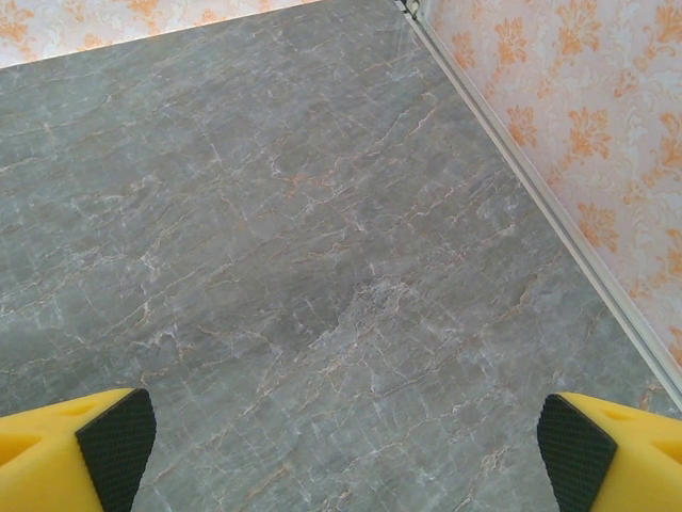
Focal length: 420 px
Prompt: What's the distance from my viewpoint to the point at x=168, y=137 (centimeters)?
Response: Roughly 42.5cm.

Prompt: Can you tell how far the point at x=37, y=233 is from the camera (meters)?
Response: The point at x=37, y=233 sits about 0.370m away.

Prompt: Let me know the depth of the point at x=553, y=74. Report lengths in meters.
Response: Roughly 0.415m from the viewpoint.

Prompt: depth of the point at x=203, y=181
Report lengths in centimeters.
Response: The camera is 40.0cm from the point at x=203, y=181.

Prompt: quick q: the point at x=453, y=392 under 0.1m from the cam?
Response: No

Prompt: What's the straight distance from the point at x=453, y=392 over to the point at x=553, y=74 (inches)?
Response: About 12.9in.

